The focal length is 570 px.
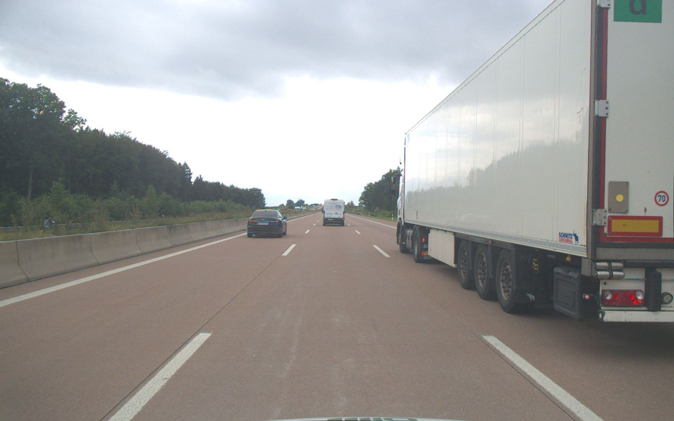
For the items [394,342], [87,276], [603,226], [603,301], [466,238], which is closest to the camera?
[603,301]

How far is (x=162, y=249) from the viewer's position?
20.5 meters

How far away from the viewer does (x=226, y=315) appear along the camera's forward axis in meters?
8.07

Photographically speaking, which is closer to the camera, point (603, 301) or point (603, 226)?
point (603, 301)

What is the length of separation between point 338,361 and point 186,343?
1873 millimetres

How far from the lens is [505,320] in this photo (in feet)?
26.5

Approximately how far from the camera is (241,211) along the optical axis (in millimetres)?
48051

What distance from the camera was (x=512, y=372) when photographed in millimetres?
5446

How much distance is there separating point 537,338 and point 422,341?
1.46 meters

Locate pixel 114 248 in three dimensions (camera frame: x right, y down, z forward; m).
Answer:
(-6.63, 1.14, 16.50)

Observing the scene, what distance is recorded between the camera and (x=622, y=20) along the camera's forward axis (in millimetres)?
5254

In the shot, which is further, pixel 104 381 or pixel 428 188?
pixel 428 188

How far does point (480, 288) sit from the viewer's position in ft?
33.8

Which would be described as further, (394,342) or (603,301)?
(394,342)

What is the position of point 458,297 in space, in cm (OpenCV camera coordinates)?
(207, 154, 1012)

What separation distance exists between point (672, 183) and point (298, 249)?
56.9 ft

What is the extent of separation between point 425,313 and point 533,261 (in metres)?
1.76

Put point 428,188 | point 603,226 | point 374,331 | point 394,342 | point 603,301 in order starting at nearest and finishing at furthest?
point 603,301 < point 603,226 < point 394,342 < point 374,331 < point 428,188

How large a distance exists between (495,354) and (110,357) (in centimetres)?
410

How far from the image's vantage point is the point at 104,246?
15.9 m

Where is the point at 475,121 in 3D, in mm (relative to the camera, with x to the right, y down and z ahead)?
(2432, -1480, 10329)

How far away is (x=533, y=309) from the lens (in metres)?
7.73

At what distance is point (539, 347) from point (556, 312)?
0.76 meters
